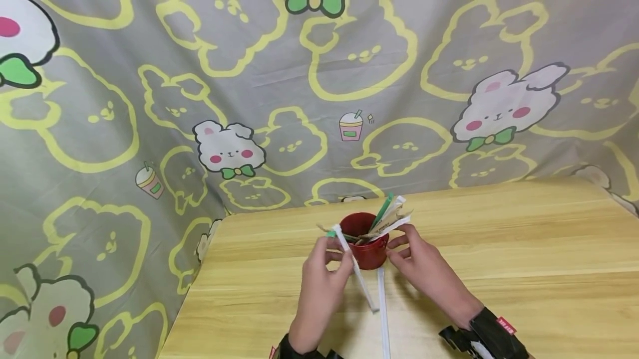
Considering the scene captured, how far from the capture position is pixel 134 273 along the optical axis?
0.466 meters

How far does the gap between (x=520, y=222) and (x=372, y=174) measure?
34.3cm

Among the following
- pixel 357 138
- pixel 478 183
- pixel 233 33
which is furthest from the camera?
pixel 478 183

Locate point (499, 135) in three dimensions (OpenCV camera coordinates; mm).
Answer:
(417, -108, 529)

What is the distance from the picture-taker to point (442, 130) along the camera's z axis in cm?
52.4

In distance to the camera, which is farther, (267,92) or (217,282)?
(217,282)

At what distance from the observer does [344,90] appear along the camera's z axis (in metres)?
0.488

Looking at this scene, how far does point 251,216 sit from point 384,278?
1.436ft

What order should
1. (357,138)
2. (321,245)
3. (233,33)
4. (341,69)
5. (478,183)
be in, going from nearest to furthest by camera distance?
(321,245) < (233,33) < (341,69) < (357,138) < (478,183)

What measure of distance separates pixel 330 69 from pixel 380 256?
1.425 feet

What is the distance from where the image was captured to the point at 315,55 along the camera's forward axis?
1.448 feet

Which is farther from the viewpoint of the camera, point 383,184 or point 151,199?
point 383,184

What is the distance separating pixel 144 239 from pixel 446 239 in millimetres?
662

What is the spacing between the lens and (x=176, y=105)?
0.518 metres

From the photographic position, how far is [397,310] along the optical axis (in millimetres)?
448

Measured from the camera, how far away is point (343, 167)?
0.621 m

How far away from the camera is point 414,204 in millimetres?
642

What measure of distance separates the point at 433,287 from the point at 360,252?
0.185 metres

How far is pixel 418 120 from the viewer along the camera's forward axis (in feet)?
1.680

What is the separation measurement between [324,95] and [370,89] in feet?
0.309

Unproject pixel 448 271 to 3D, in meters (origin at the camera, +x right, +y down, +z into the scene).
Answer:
(0.203, 0.155, 0.355)

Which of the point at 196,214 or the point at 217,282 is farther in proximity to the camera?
the point at 196,214

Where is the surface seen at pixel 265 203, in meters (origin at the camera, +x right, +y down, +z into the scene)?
(-0.148, 0.083, 0.723)
